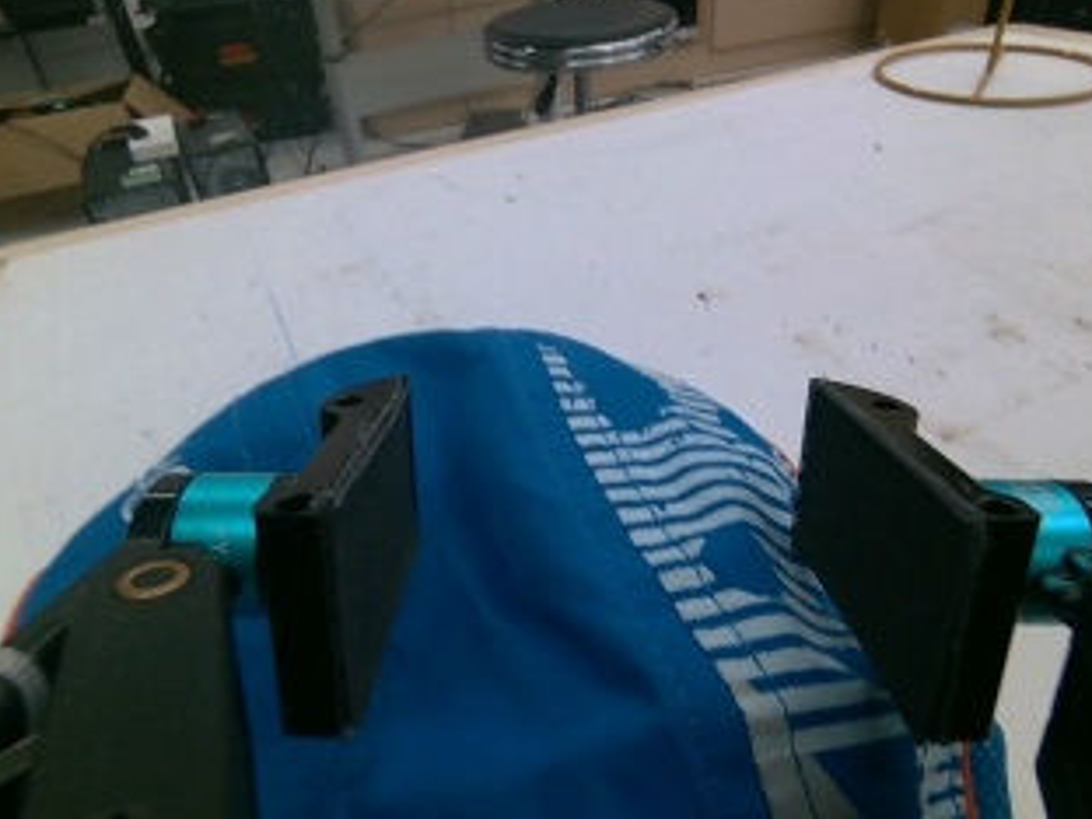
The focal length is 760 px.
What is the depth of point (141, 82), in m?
2.404
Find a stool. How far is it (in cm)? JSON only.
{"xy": [568, 36], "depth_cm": 113.7}
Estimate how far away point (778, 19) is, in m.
2.850
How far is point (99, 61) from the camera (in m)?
2.600
